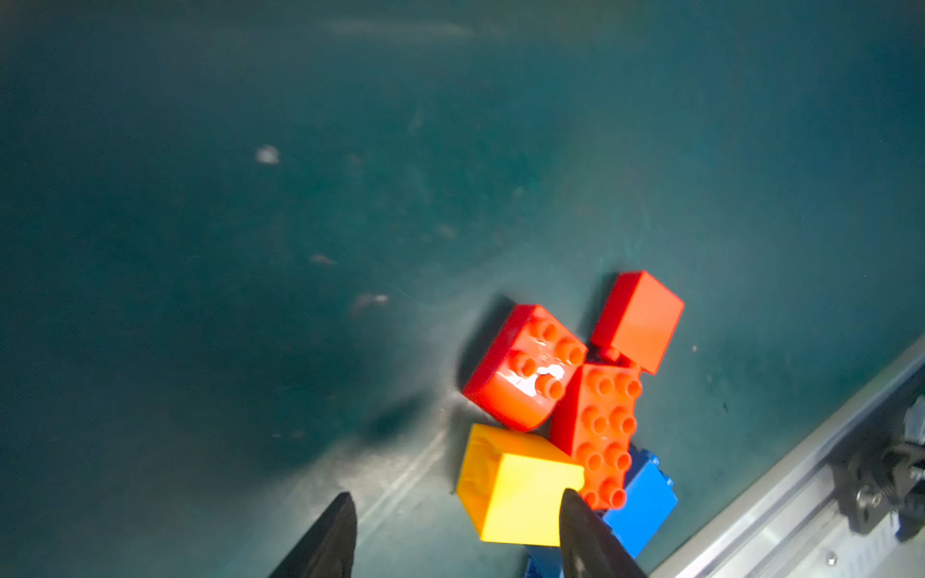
Hand placement for shoving the blue lego seen at (x=634, y=522) toward the gripper: left or right side of it, from the camera's view?
Right.

To centre the blue lego seen at (x=634, y=522) in a zoomed-in view, which direction should the view window pan, left or right?
Right.

If y coordinates were measured upward from the bottom edge of the photo, which of the red lego seen at (x=535, y=356) or the small yellow brick seen at (x=518, y=472) would have the smaller y?
The small yellow brick.

